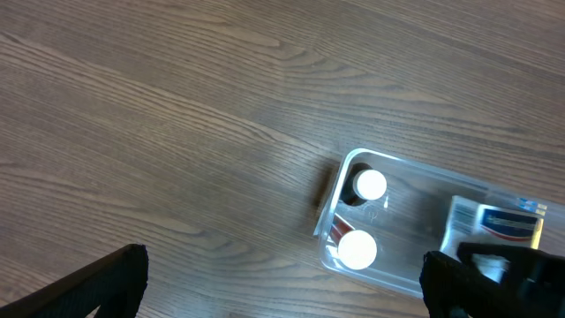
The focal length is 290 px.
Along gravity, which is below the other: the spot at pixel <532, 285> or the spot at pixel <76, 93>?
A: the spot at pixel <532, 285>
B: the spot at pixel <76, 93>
B
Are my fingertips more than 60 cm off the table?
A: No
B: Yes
A
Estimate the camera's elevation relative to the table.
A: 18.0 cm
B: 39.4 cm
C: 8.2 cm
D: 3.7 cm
B
